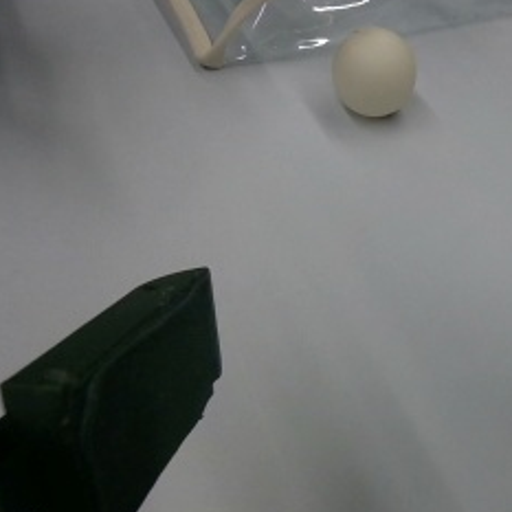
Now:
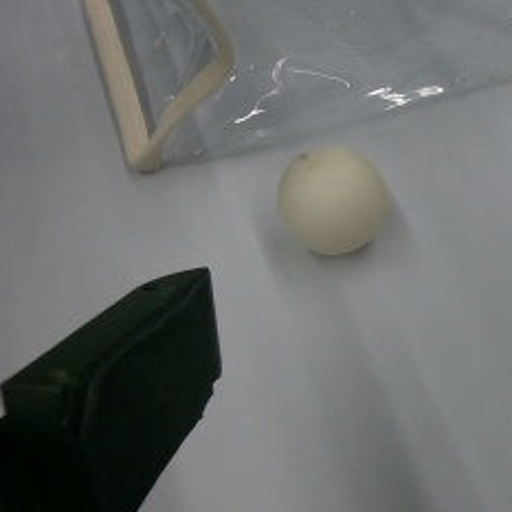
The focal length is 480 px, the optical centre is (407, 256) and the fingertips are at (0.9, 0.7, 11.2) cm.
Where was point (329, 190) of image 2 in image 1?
[378, 52]
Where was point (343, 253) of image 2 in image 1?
[380, 116]
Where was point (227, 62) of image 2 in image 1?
out of view
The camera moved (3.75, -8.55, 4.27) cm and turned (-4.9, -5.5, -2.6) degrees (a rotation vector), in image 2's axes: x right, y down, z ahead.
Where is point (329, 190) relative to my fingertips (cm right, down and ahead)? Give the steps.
Match in image 1: (378, 52)
Lens distortion: small
With the camera's turn undone = (378, 52) rotated by (4.9, 5.5, 2.6) degrees = (435, 2)
Disparity in y = 2 - 190 = -188 px
Pixels from centre = 2 - 256 = -254 px
Depth = (focal length · move down - pixels from centre · move ahead) / disparity = (480 · (-8.55) - (-254) · 4.27) / (-188) = (-4104 - (-1084.58)) / (-188) = -3019.42 / (-188) = 16.1 cm
Right of the camera = (x - centre x) · depth / focal length = (329 - 407) · 16.1 / 480 = -2.6 cm
Down from the camera = (y - centre y) · depth / focal length = (190 - 256) · 16.1 / 480 = -2.2 cm
From the fingertips = (right, down, depth) - fingertips = (-2.6, -2.2, 16.1) - (0.9, 0.7, 11.2) = (-3.5, -2.9, 4.9) cm
Would the fingertips close on that exact spot? no
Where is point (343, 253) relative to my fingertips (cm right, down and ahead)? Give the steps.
Match in image 1: (380, 116)
Lens distortion: small
With the camera's turn undone = (380, 116) rotated by (4.9, 5.5, 2.6) degrees = (434, 70)
Disparity in y = 70 - 253 = -183 px
Pixels from centre = 70 - 256 = -186 px
Depth = (focal length · move down - pixels from centre · move ahead) / disparity = (480 · (-8.55) - (-186) · 4.27) / (-183) = (-4104 - (-794.22)) / (-183) = -3309.78 / (-183) = 18.1 cm
Right of the camera = (x - centre x) · depth / focal length = (343 - 407) · 18.1 / 480 = -2.4 cm
Down from the camera = (y - centre y) · depth / focal length = (253 - 256) · 18.1 / 480 = -0.1 cm
From the fingertips = (right, down, depth) - fingertips = (-2.4, -0.1, 18.1) - (0.9, 0.7, 11.2) = (-3.3, -0.8, 6.9) cm
Would the fingertips close on that exact spot? no
